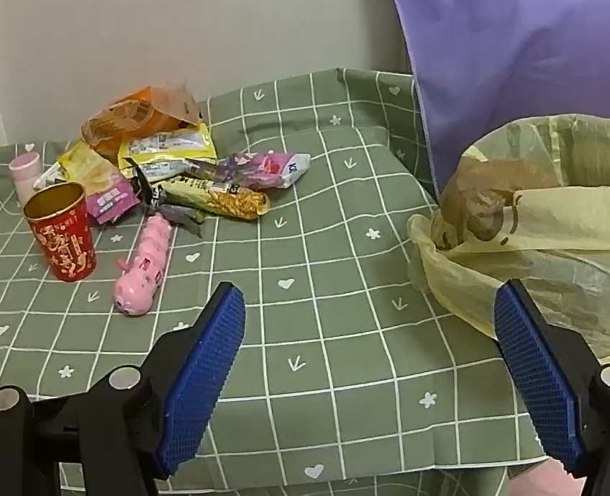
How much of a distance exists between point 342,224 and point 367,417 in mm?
212

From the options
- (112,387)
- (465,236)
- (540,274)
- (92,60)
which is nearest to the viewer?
(112,387)

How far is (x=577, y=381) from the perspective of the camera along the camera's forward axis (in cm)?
7.2

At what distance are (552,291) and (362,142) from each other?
332 mm

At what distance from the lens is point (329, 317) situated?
36.9 centimetres

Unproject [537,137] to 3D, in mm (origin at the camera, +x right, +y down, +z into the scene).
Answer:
(212, -97, 357)

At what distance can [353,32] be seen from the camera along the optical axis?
0.54 meters

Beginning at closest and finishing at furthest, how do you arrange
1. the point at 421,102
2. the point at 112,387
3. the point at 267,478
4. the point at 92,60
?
the point at 112,387, the point at 267,478, the point at 421,102, the point at 92,60

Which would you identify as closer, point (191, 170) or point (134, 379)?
point (134, 379)

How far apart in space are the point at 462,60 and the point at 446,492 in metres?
0.46

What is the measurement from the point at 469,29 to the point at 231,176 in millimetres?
328

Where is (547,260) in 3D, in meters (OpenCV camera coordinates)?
(0.142, 0.012, 0.236)

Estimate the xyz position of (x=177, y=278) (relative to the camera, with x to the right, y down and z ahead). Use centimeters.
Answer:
(-12.4, 3.2, 41.9)

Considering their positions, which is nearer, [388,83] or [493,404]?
[493,404]

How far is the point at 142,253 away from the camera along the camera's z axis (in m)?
0.41

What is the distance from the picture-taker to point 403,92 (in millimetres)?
494

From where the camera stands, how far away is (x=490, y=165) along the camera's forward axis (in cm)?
31.0

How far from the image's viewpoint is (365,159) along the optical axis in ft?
1.63

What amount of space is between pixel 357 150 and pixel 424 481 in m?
0.37

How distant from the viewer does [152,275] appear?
39.2 cm

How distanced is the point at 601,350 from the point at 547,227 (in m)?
0.09

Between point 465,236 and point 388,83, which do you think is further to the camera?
point 388,83

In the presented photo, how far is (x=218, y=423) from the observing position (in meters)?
0.31
